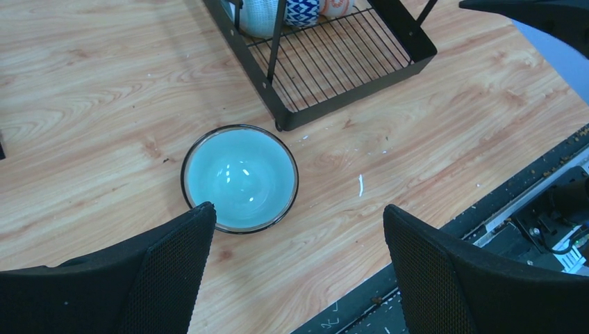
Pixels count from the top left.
lateral offset of the dish rack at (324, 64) from the gripper fingers? Report lengths in inches.
=> right 1.3
Compute the distance along the gripper's forward axis from the finger tips to the dish rack. Report lengths in inches. Number only.
=> 14.9
